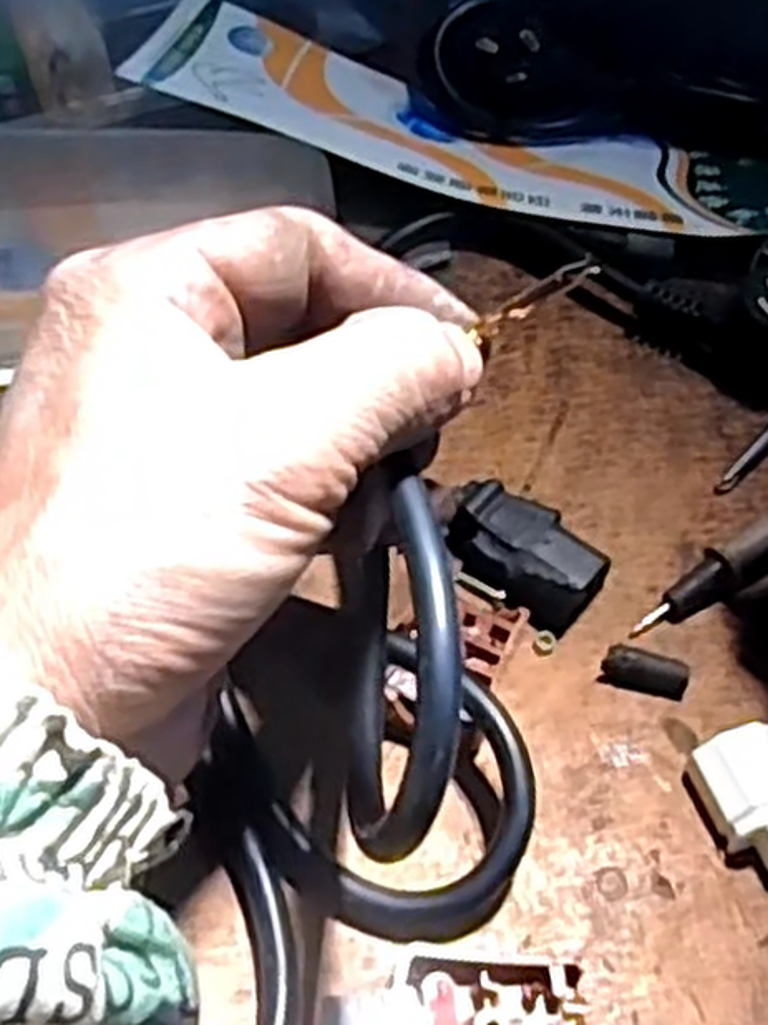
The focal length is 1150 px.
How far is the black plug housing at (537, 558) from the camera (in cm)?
30.8
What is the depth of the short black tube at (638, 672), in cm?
29.2
